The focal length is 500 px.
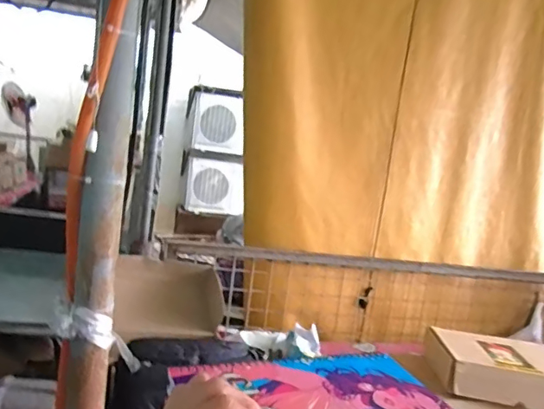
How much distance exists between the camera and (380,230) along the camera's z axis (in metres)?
1.527

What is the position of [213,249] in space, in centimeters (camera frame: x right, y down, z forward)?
(-16.6, 12.8, 137.7)

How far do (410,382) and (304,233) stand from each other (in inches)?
41.40

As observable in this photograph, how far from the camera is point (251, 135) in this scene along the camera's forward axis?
145.1 cm

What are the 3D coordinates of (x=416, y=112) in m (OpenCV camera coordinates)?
(0.419, -0.266, 1.546)

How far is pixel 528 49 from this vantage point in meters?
1.660

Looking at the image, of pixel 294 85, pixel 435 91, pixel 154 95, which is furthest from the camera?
pixel 435 91

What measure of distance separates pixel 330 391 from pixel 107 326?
0.453 meters

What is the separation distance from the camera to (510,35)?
1.635m

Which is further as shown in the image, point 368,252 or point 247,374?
point 368,252

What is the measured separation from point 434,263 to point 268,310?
1.760 feet

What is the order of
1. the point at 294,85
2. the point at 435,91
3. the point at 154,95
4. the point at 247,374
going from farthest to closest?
the point at 435,91, the point at 294,85, the point at 154,95, the point at 247,374

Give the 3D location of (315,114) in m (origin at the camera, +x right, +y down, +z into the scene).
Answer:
(0.116, -0.245, 1.431)

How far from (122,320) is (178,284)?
177mm

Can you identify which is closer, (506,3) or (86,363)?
(86,363)

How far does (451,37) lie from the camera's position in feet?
5.169

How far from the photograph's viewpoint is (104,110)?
2.157 feet

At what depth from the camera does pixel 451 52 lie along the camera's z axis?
1581 mm

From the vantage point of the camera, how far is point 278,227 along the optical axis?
1442 millimetres

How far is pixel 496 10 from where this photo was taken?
1.620m

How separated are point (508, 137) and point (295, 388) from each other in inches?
59.35

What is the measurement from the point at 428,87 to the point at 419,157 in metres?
0.209
